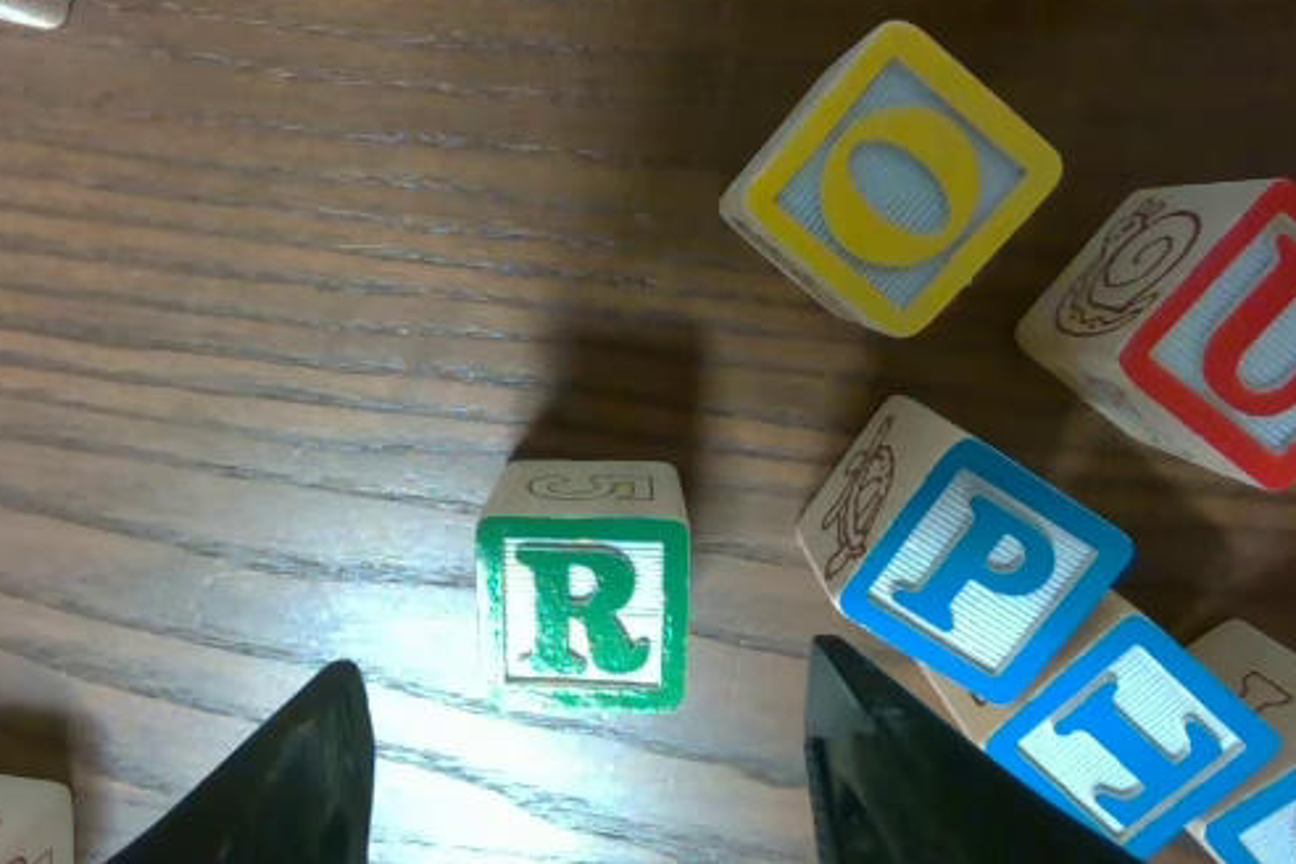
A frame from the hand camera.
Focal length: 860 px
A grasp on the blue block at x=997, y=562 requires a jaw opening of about 2.9 centimeters.
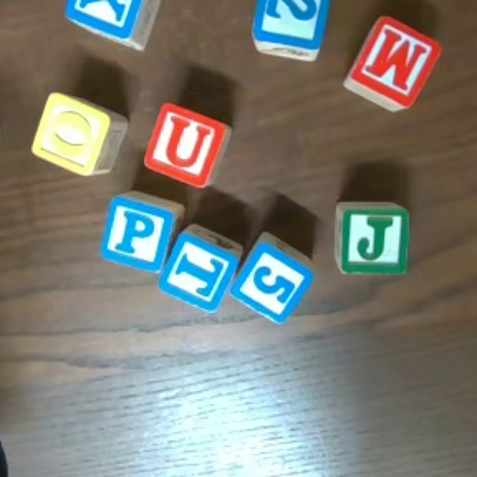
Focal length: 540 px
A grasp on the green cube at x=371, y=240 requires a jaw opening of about 3.2 centimeters.
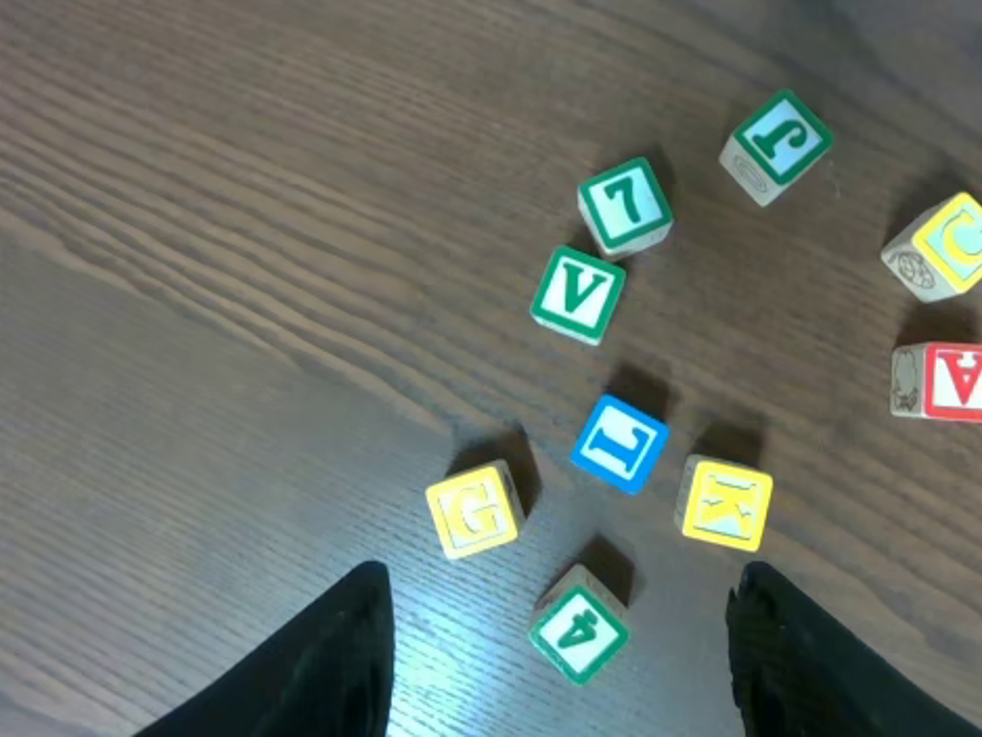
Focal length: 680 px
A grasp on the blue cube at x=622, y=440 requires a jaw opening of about 2.9 centimeters.
